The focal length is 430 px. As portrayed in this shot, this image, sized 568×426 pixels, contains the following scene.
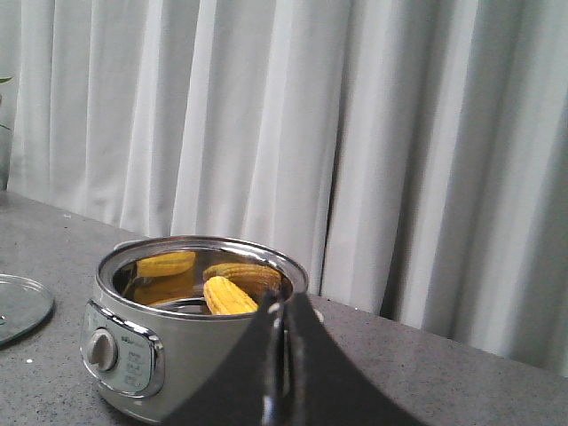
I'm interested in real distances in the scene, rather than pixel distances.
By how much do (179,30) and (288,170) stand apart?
0.382 meters

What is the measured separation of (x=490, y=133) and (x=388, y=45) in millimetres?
209

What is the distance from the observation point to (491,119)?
0.673 m

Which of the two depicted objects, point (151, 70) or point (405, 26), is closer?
point (405, 26)

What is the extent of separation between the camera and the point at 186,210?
3.085 feet

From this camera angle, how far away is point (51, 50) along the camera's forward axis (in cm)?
107.2

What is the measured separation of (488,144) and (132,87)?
76.9 centimetres

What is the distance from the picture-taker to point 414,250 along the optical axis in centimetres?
72.3

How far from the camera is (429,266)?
709mm

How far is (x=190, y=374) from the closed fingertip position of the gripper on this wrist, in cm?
32.3

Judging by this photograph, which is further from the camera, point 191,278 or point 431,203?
point 431,203

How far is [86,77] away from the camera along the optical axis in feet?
3.439

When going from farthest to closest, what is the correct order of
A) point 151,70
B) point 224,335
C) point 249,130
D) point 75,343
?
point 151,70
point 249,130
point 75,343
point 224,335

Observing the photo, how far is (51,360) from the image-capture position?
20.74 inches

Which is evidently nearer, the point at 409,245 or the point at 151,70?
the point at 409,245

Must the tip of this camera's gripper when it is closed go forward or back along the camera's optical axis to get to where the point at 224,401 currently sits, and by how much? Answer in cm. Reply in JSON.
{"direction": "back", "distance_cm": 4.8}

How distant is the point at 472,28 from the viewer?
0.633m

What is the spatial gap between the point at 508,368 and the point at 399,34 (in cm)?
52.3

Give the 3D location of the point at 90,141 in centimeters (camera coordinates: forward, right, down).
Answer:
(104.5, -47.0, -14.8)

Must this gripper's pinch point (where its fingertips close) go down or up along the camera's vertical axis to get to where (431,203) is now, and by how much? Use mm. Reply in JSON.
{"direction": "up", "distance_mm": 32}

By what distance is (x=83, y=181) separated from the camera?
1.113 m

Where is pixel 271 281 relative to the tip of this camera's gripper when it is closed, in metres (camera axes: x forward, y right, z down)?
(0.456, -0.022, 0.071)

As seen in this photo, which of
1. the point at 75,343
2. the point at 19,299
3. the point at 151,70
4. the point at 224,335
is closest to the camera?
the point at 224,335

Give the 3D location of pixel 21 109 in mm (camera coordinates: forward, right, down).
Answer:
(1132, -686, -243)

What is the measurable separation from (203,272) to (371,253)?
0.977ft

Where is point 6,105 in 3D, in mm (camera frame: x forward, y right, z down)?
(1181, -757, -266)

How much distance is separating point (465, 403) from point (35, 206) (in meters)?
1.088
